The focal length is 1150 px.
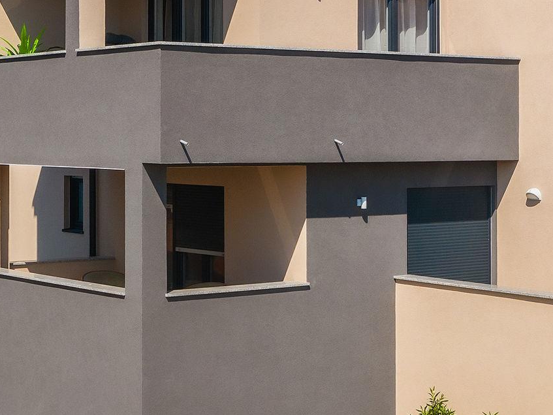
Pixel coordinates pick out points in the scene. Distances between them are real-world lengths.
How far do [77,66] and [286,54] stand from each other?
8.82 ft

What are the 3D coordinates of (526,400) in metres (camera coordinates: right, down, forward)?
(3.07, 2.38, 14.55)

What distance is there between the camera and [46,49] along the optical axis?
63.2 feet

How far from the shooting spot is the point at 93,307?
47.3ft

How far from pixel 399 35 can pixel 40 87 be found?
567 centimetres

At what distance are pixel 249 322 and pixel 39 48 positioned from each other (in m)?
6.98

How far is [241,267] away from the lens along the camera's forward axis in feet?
52.3

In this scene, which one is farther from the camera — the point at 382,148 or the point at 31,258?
the point at 31,258

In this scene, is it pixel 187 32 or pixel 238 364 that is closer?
pixel 238 364

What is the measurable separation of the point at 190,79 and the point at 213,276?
402cm

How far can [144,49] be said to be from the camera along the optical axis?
44.4 ft

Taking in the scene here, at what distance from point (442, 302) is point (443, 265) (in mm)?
1591

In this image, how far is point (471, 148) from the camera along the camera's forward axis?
16.6m

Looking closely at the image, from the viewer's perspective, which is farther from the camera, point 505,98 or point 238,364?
point 505,98

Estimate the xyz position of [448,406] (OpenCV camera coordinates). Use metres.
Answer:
(2.26, 2.62, 15.47)

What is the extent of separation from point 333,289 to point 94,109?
12.8ft

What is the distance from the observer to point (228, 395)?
1431 centimetres

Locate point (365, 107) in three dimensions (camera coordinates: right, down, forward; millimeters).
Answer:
(1158, -1319, 15278)

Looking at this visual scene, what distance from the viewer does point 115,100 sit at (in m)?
14.0

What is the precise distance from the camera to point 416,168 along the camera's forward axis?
16.3 m

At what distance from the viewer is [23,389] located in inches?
622
